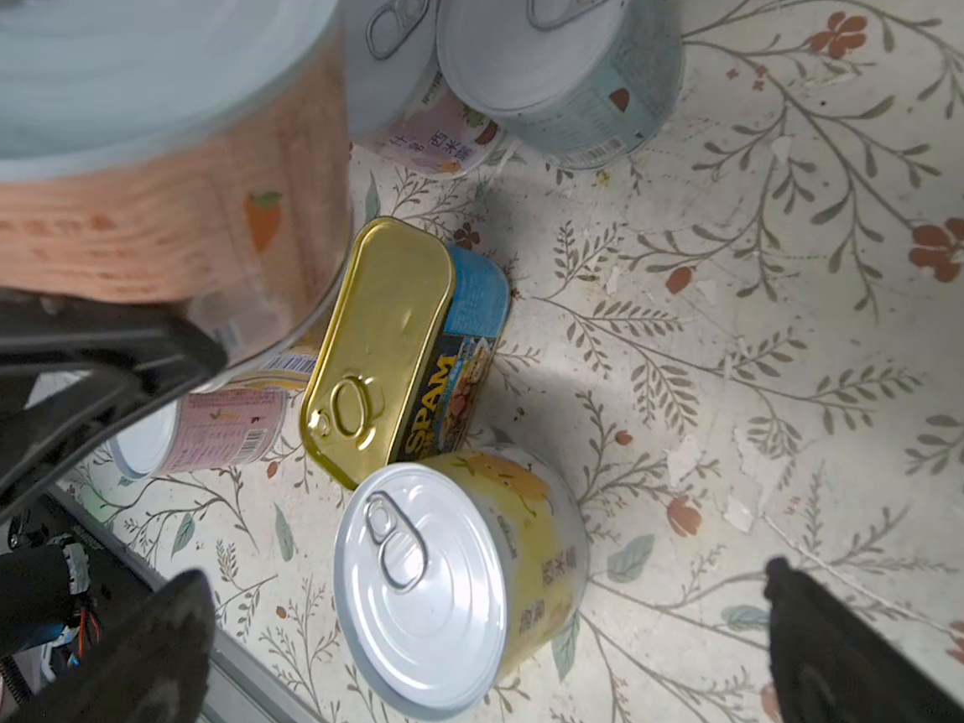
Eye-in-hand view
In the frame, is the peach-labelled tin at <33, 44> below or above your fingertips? above
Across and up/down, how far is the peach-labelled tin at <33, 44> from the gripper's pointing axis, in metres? left by 0.067 m, up by 0.079 m
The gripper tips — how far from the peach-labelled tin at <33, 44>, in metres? 0.108 m
